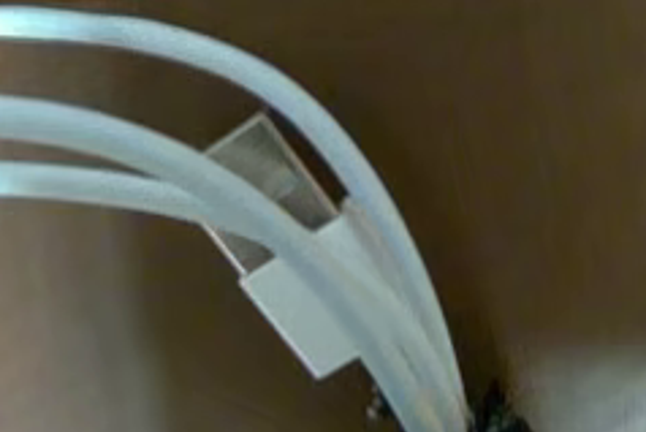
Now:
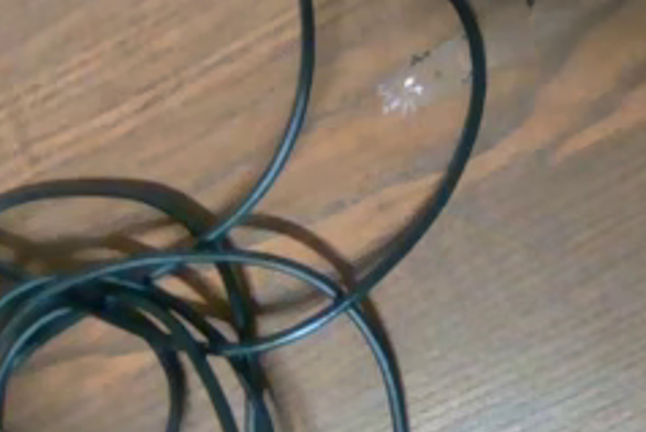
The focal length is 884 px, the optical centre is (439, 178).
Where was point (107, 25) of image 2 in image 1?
out of view
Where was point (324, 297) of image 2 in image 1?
out of view
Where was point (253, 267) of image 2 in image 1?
out of view
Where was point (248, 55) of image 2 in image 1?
out of view
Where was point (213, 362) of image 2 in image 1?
out of view
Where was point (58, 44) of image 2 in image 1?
out of view
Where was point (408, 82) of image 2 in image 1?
out of view
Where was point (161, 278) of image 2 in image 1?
out of view
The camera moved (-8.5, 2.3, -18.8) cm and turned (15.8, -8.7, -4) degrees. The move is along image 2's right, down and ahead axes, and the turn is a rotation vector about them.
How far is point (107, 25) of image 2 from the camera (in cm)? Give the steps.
Match in image 1: out of view, so can't triangulate
Depth ≈ 31.9 cm
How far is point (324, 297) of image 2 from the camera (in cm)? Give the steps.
Match in image 1: out of view, so can't triangulate
Depth ≈ 29.5 cm
